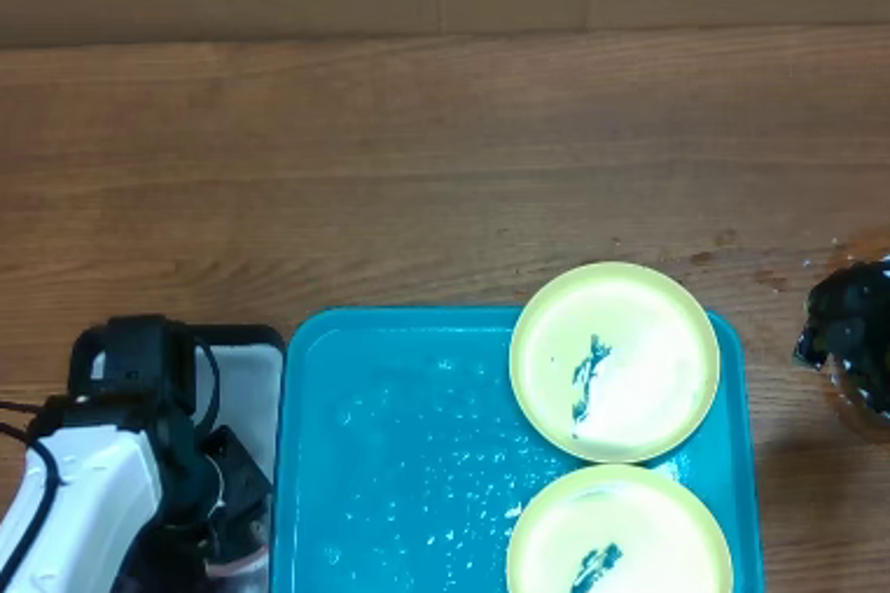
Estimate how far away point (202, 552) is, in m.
0.796
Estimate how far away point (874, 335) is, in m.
0.667
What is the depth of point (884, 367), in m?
0.671
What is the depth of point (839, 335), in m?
0.676
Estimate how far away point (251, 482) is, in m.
0.795
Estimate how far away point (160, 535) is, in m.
0.787
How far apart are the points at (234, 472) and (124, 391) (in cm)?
17.5
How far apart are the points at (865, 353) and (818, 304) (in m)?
0.048
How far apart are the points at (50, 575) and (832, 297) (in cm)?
50.5
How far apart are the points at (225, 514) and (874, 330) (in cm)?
46.9
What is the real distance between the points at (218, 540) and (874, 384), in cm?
47.7
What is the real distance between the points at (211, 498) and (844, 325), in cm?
44.5
